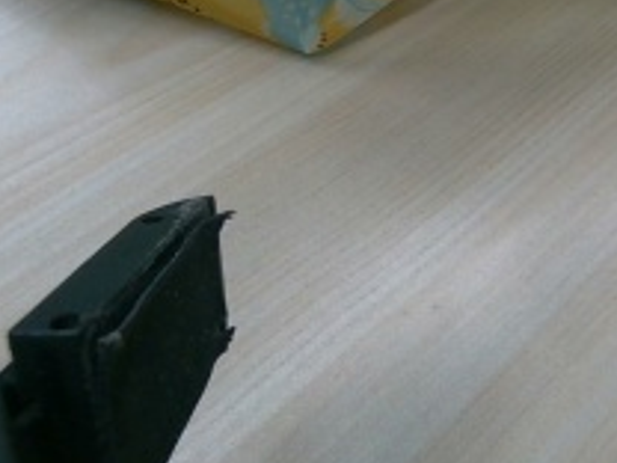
**Please tell me whether the spot at pixel (556,247) or the spot at pixel (505,25) is farther from the camera.
A. the spot at pixel (505,25)
B. the spot at pixel (556,247)**
A. the spot at pixel (505,25)

**What's the depth to the spot at pixel (247,4)?
A. 0.069 metres
B. 0.110 metres
C. 0.177 metres**
C. 0.177 metres

**Tell me how far into the scene the spot at pixel (191,69) sits, measured from the camera.
A. 0.029 metres
B. 0.182 metres
C. 0.054 metres
D. 0.099 metres**
B. 0.182 metres

**How far from the camera would you say the spot at pixel (511,224) is?
A. 0.082 metres
B. 0.151 metres**
B. 0.151 metres

